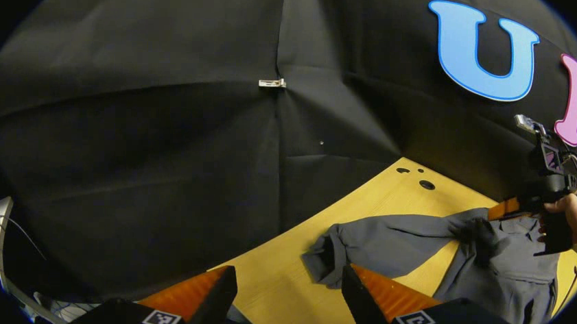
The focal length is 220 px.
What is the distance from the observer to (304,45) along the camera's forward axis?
2.074 feet

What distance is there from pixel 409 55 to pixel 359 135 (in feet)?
1.196

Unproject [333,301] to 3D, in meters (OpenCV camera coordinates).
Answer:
(0.063, 0.219, 0.242)

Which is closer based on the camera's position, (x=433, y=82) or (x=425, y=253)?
(x=425, y=253)

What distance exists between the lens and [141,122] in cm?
45.9

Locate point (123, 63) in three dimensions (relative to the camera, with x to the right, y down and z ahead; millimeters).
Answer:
(-398, -280, 368)

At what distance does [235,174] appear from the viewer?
2.218 feet

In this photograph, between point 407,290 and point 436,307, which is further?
point 407,290

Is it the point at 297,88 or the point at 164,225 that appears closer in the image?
the point at 164,225

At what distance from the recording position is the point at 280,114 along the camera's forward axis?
2.305 feet

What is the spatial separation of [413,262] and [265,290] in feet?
0.849

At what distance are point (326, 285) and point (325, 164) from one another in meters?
0.574

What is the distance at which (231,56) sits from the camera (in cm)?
53.9

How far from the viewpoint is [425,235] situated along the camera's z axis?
14.35 inches

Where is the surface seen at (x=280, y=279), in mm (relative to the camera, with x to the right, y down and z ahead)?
(-11, 195, 278)

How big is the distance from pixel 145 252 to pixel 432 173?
1004mm

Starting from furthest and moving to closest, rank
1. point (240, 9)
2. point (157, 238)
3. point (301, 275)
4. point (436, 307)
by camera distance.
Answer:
point (157, 238) → point (240, 9) → point (301, 275) → point (436, 307)

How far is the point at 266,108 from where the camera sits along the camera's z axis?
665 mm

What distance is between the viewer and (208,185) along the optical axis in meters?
0.632

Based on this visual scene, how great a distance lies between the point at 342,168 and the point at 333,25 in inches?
23.84

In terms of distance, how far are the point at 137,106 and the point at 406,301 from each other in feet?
2.018

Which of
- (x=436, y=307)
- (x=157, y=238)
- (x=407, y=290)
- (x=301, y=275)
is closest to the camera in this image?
(x=436, y=307)

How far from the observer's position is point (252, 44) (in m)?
0.556
